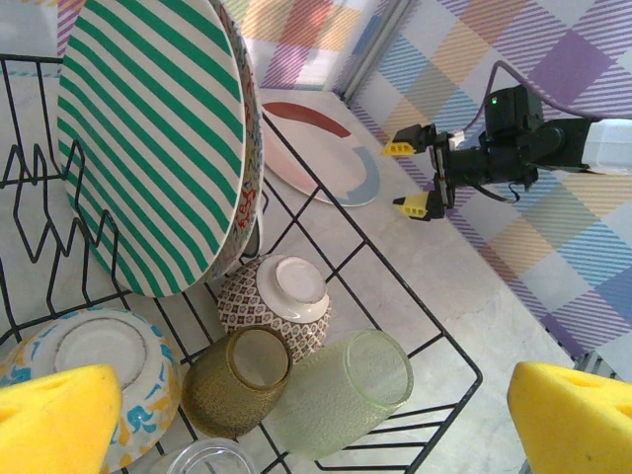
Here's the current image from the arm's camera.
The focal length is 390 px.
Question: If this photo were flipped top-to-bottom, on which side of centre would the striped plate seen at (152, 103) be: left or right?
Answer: left

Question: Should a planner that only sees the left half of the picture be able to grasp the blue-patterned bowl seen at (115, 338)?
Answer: yes

